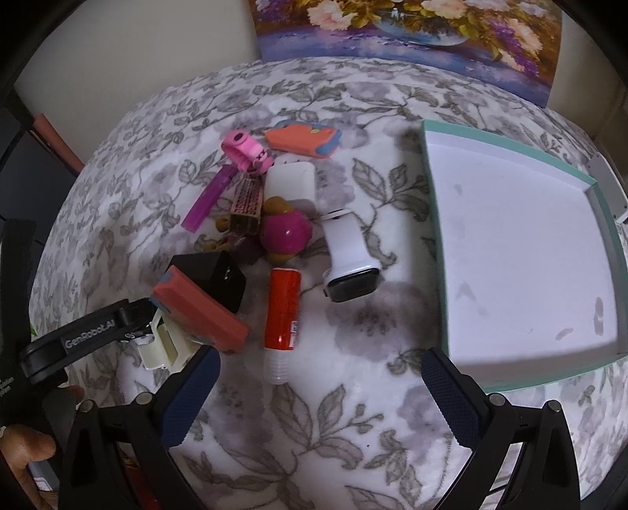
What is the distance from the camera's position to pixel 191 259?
15.1cm

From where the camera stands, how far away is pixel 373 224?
0.183 metres

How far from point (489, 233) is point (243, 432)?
0.816 ft

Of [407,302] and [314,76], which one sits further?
[314,76]

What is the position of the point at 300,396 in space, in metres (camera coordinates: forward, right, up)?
(0.148, -0.012, -0.081)

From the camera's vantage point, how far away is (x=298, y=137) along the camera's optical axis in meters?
0.203

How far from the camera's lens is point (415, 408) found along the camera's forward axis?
0.135m

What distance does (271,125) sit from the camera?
24.7 cm

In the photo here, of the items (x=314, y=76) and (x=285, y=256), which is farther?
(x=314, y=76)

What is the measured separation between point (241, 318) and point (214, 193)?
0.127 m

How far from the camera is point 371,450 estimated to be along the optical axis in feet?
0.421

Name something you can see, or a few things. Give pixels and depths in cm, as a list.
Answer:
- red glue stick (282,322): 14.6 cm
- white smartwatch (347,259): 12.4 cm
- magenta ball (285,234): 15.6 cm

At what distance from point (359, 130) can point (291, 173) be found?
106 millimetres

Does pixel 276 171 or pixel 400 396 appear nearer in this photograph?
pixel 400 396

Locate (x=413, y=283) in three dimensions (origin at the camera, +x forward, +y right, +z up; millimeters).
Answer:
(163, 68, -5)

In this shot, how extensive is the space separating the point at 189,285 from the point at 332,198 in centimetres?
13.2

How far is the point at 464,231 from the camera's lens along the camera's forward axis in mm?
168

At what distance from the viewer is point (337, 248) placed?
0.403 ft
